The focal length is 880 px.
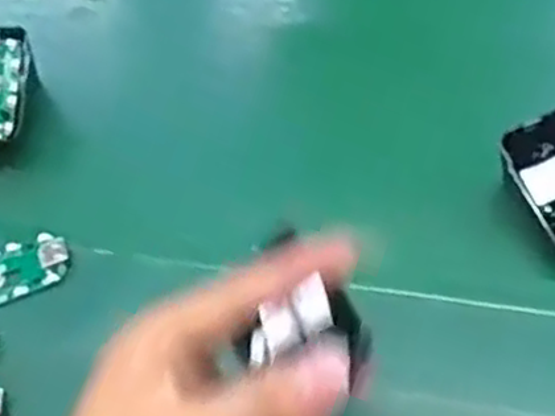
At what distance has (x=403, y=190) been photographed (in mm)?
774

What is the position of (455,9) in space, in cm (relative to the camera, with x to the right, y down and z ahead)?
(15.0, -16.7, 72.4)

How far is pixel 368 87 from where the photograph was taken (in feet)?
2.479

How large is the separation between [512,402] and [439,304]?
0.173 feet

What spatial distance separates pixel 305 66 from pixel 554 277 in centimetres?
37.5

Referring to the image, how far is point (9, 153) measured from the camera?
0.515 meters

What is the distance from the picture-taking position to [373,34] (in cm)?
74.0

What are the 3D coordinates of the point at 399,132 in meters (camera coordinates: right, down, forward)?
(0.107, -0.066, 0.764)

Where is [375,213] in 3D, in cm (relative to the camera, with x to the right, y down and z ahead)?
(8.8, 0.5, 78.1)

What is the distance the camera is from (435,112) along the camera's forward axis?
29.67 inches

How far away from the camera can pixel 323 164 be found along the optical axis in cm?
78.5

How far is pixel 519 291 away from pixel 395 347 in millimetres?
71

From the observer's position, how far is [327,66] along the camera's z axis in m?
0.751

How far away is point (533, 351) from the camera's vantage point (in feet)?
1.270

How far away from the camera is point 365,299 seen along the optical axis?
15.56 inches
